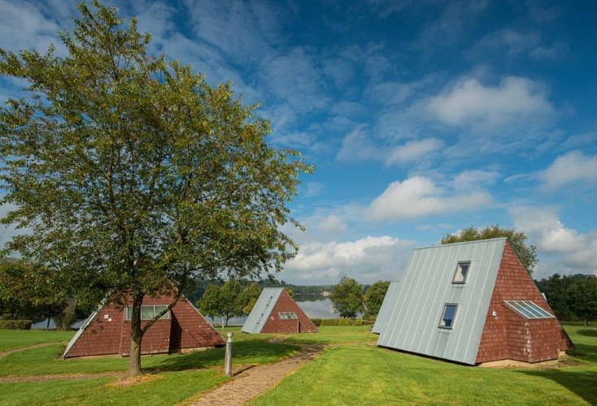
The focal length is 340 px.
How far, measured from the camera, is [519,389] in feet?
40.9

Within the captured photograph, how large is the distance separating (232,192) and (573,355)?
26.4 meters

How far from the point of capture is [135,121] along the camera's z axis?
532 inches

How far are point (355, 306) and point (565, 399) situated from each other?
6365cm

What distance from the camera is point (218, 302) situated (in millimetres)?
57625

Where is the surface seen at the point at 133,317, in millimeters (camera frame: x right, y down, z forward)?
(-7481, 5190, 15430)

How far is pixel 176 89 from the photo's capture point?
1399 cm

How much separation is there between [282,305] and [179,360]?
2541cm

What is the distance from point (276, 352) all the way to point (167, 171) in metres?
13.6

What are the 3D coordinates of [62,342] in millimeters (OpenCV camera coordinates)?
(-21920, 12940, 31516)

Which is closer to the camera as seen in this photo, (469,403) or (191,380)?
(469,403)

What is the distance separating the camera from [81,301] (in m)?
12.7

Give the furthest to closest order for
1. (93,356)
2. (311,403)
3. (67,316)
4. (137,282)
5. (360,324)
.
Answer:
(360,324) > (67,316) > (93,356) > (137,282) > (311,403)

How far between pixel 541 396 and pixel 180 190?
15595mm

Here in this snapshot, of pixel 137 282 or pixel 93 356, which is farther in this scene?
pixel 93 356

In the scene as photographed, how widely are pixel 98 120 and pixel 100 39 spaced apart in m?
3.71

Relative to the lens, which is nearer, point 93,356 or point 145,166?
point 145,166

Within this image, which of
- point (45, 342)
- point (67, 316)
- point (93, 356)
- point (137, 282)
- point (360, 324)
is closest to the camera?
point (137, 282)

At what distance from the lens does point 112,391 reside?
12.7 metres

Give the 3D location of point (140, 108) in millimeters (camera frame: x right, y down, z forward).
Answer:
(-6097, -3652, 13094)

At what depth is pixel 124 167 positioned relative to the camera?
14344 mm

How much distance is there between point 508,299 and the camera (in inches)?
851

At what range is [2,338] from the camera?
1268 inches
